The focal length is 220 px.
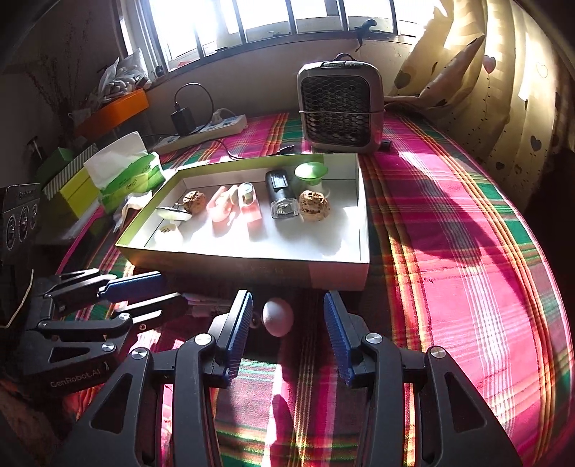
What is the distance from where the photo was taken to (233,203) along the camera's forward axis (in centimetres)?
23.9

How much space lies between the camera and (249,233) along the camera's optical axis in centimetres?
21.1

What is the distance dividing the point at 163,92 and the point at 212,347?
772 mm

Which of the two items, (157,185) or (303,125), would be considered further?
(157,185)

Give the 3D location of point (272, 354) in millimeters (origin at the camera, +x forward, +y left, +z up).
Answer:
(133, 9, -74)

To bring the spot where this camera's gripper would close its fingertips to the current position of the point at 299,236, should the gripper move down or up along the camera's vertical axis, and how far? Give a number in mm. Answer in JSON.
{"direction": "up", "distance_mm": 40}

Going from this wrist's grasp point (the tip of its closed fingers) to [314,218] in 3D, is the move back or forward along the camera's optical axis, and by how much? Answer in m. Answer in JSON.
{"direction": "forward", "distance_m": 0.064}

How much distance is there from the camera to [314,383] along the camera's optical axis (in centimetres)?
11.5

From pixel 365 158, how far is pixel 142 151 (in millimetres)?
389

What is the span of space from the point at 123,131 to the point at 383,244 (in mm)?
731

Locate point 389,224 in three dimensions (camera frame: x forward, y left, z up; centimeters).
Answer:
(18.9, -9.6, 1.5)

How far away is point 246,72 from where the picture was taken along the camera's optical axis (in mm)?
472

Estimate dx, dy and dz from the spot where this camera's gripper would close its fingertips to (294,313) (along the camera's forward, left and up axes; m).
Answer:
(0.021, -0.005, -0.015)

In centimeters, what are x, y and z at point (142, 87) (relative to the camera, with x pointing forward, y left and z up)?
(47.1, 46.2, 49.7)

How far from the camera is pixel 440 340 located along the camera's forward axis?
0.112 metres

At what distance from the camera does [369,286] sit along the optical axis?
0.153 metres

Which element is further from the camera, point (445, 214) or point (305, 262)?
point (445, 214)

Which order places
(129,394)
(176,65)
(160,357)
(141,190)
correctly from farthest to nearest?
(176,65) → (141,190) → (160,357) → (129,394)

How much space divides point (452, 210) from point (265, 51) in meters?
0.579

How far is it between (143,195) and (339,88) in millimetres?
324

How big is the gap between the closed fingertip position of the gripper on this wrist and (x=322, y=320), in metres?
0.033

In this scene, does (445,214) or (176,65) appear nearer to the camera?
(445,214)

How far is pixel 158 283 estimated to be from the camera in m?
0.159

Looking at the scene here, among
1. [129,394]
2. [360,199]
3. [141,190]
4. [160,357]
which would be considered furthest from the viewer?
[141,190]

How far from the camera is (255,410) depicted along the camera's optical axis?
0.107m

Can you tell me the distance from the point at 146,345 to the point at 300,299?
137 millimetres

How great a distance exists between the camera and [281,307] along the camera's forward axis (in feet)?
0.433
